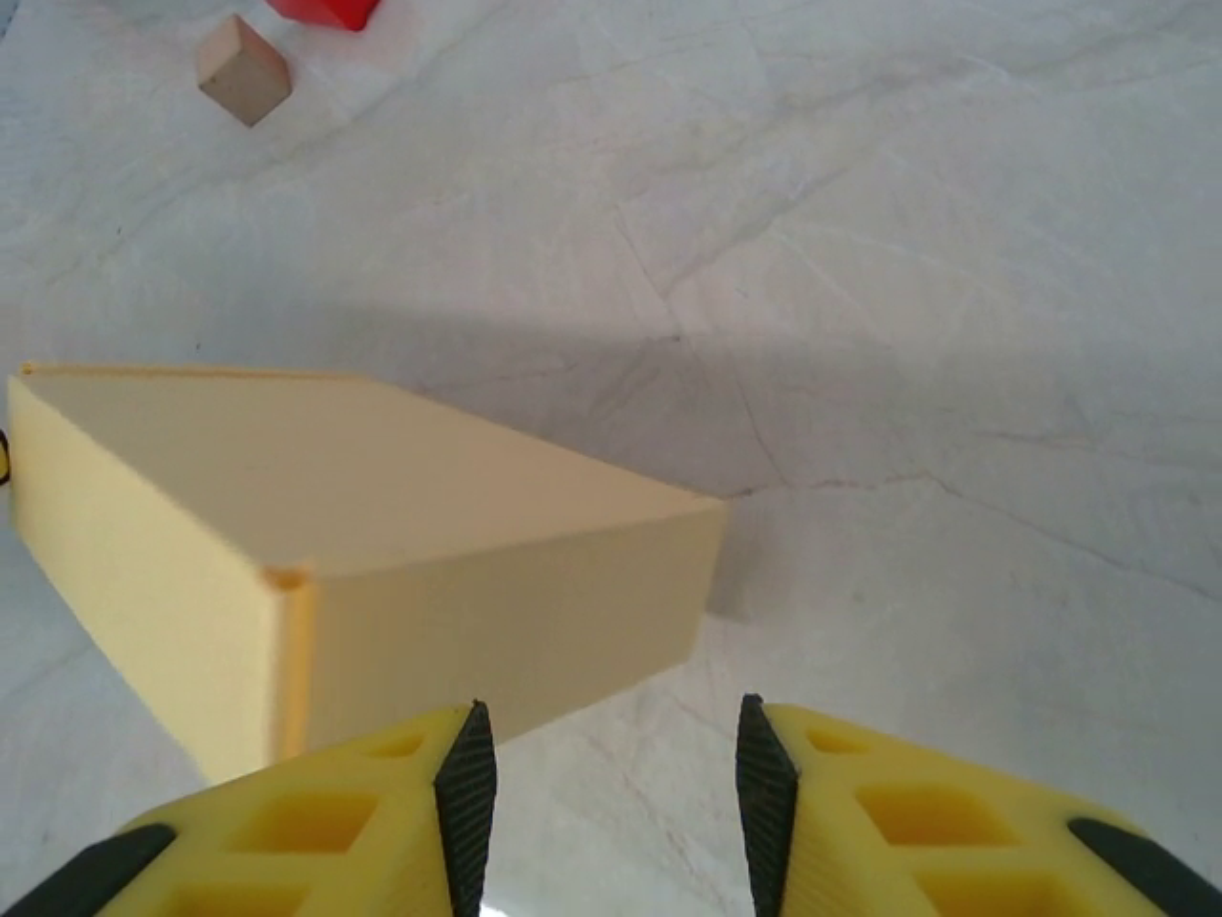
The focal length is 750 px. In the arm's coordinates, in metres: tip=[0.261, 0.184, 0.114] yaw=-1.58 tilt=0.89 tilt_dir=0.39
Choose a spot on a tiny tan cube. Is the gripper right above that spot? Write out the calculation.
Tiny tan cube: at (239, 67)
Going straight down, the gripper lands at: (798, 734)
Error right in the picture: about -0.227 m
Error up in the picture: about 0.294 m
Picture right, in the arm's axes = (cos(yaw), sin(yaw)) = (cos(-1.58), sin(-1.58)) = (-0.009, -1.000)
Picture up, in the arm's axes = (-sin(yaw), cos(yaw)) = (1.000, -0.009)
Move = error right * picture right + error up * picture up = -0.227 * (-0.009, -1.000) + 0.294 * (1.000, -0.009) = (0.296, 0.224) m
Target = tip + move = (0.261, 0.184) + (0.296, 0.224) = (0.557, 0.408) m
Distance to move = sqrt(0.296^2 + 0.224^2) = 0.371 m
Lined up (within 0.02 m)? 0.371 >= 0.02, so no
